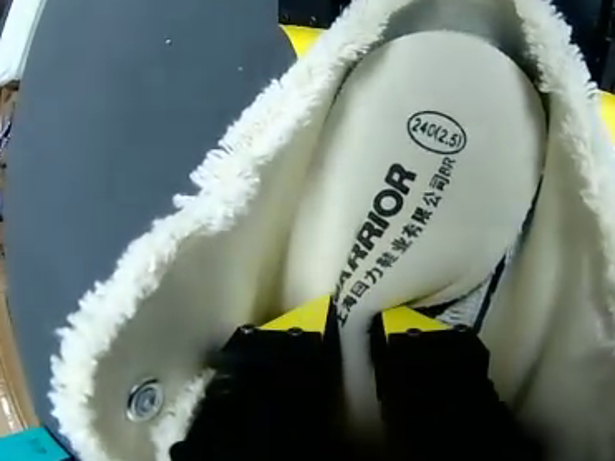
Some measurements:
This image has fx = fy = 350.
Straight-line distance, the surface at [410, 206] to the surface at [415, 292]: 2.5 centimetres.
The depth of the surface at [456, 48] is 7.9 centimetres.
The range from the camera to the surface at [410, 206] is 9.3 centimetres.
